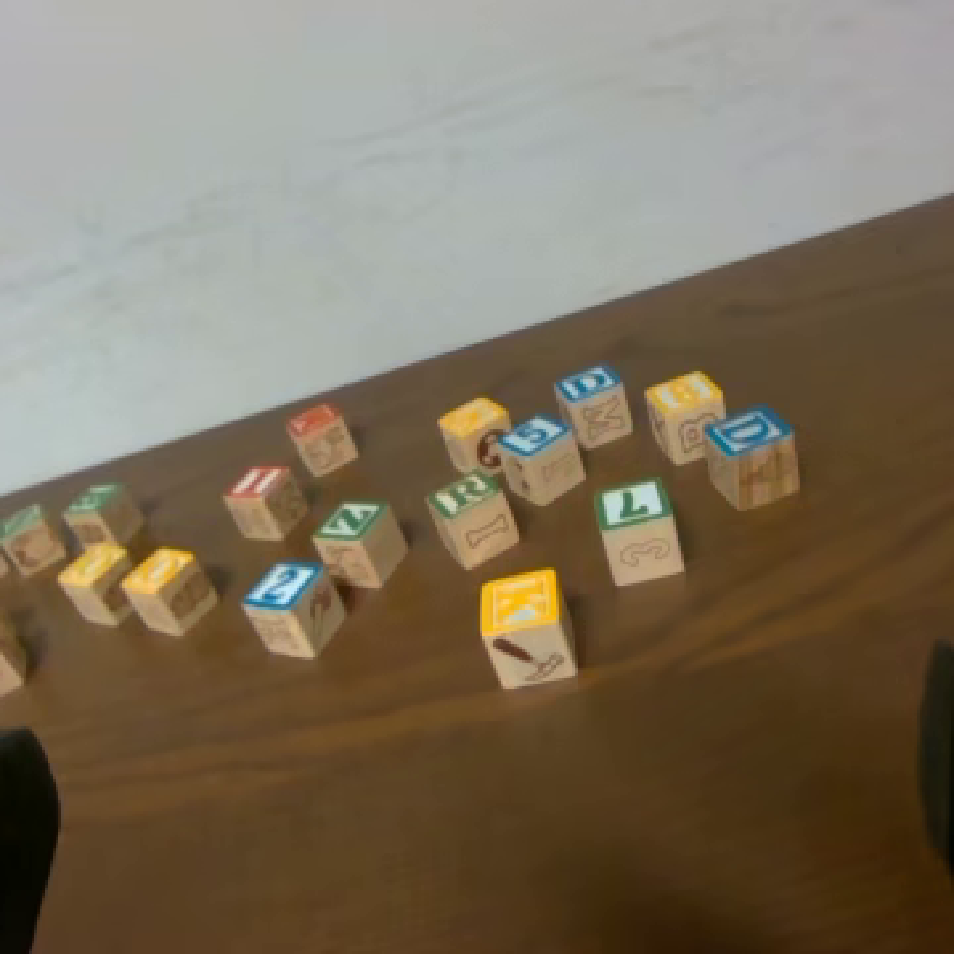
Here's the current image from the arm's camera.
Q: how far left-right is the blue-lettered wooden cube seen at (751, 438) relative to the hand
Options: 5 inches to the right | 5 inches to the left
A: 5 inches to the right
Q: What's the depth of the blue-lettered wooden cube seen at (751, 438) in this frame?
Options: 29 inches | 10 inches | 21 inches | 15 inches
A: 15 inches
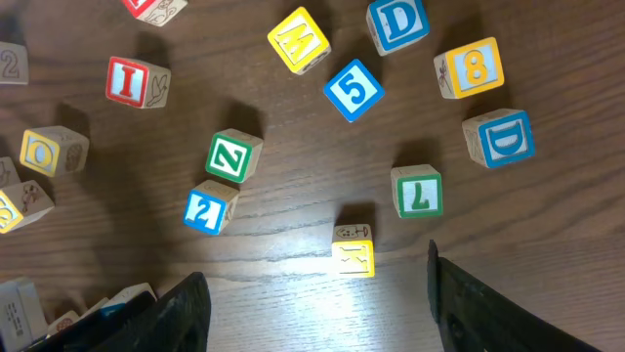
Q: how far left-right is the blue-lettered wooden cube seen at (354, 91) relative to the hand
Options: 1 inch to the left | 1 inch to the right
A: 1 inch to the right
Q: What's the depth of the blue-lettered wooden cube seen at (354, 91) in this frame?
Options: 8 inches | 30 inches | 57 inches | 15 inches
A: 8 inches
